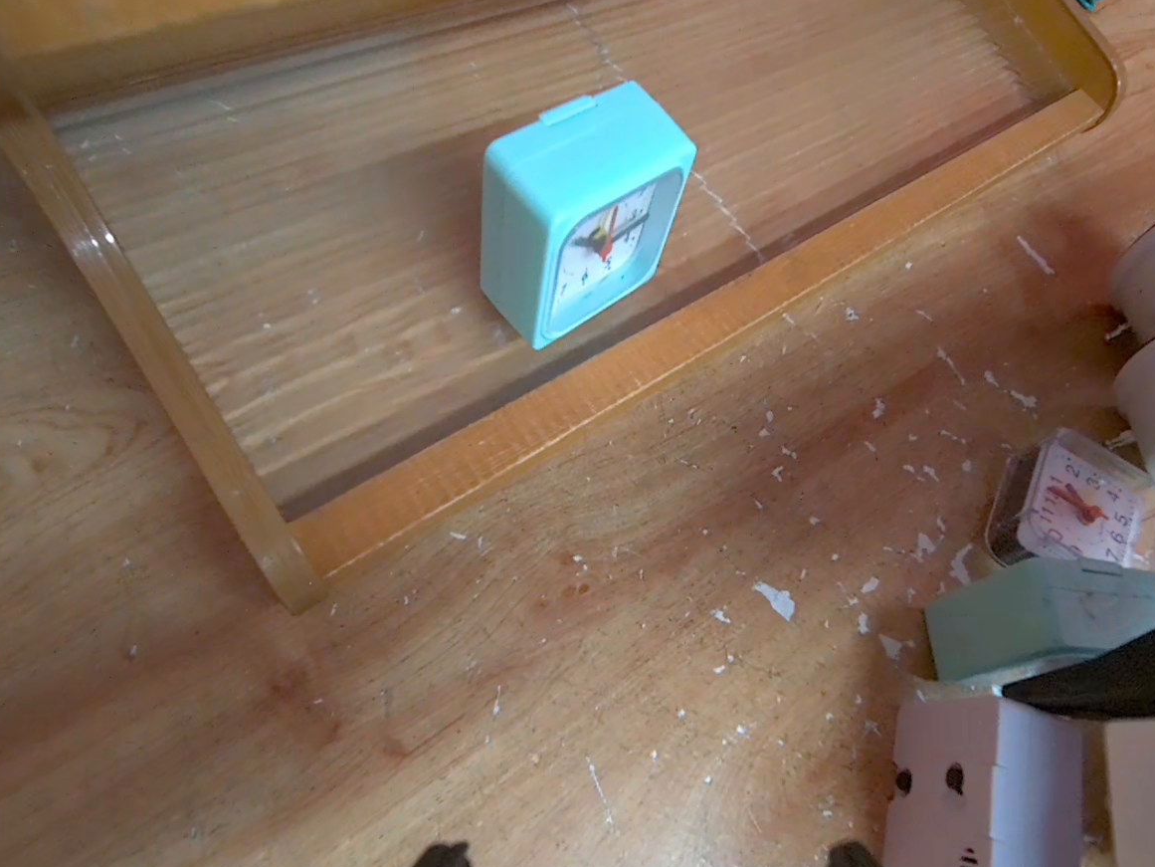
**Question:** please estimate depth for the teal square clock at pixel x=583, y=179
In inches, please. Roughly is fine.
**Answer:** Approximately 7 inches.

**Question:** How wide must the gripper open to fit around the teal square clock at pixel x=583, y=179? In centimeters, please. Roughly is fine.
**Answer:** 7 centimeters, roughly.

